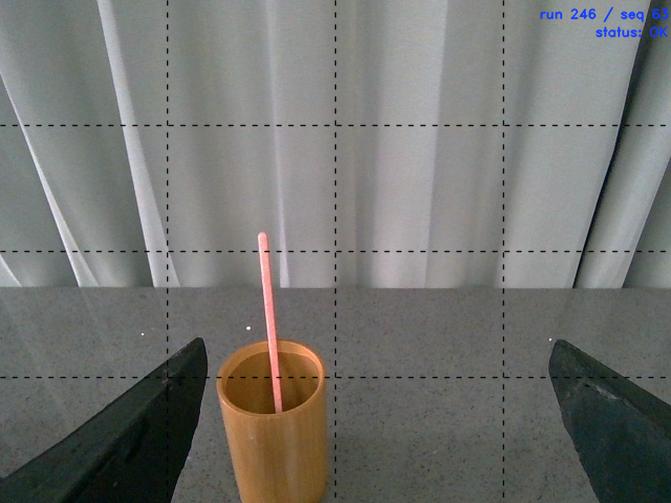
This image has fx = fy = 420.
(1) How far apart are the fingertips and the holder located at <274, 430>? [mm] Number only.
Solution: 209
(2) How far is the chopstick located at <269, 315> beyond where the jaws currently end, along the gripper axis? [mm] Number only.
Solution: 183
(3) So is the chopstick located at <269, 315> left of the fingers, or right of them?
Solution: left
